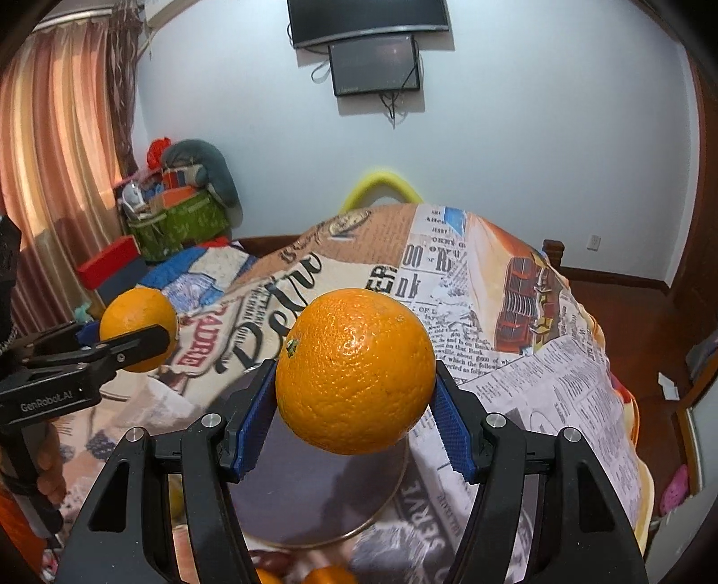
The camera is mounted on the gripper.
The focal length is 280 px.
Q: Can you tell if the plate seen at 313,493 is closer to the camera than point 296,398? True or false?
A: False
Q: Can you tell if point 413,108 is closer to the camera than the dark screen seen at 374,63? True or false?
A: False
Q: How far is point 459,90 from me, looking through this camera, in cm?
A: 93.0
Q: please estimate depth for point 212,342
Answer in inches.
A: 13.6
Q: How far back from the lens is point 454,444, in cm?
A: 7.1
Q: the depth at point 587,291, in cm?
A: 118.1
